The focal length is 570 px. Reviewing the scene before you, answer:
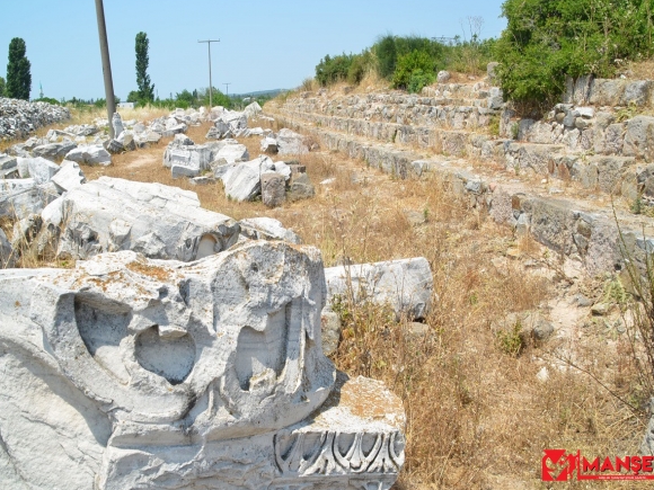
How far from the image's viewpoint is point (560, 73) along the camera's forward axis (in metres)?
7.20

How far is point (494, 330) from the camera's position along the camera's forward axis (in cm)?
408

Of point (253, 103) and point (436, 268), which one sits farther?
point (253, 103)

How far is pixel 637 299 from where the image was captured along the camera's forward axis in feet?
13.4

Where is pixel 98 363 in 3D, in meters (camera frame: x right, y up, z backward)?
(-0.69, -0.36, -1.73)

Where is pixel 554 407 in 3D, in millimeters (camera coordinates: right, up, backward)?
(1239, -885, -3119)

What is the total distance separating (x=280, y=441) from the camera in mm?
2027

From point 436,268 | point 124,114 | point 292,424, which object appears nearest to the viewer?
point 292,424

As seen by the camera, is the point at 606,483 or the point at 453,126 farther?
the point at 453,126

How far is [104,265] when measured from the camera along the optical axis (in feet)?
5.94

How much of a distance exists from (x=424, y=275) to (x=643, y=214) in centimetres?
218

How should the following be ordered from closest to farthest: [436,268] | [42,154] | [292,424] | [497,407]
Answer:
1. [292,424]
2. [497,407]
3. [436,268]
4. [42,154]

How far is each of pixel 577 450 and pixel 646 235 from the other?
2105 mm

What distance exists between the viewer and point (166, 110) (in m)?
28.8

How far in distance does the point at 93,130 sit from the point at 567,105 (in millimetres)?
17569

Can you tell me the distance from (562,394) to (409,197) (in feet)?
16.5

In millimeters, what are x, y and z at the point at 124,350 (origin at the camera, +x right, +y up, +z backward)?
(-619, -324, -1757)

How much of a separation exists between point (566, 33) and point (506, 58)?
906 mm

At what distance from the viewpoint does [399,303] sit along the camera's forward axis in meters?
3.98

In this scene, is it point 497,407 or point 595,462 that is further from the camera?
point 497,407

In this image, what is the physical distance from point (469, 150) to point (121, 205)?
558cm

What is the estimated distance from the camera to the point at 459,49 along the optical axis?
13.9 meters

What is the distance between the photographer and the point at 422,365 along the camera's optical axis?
11.0ft
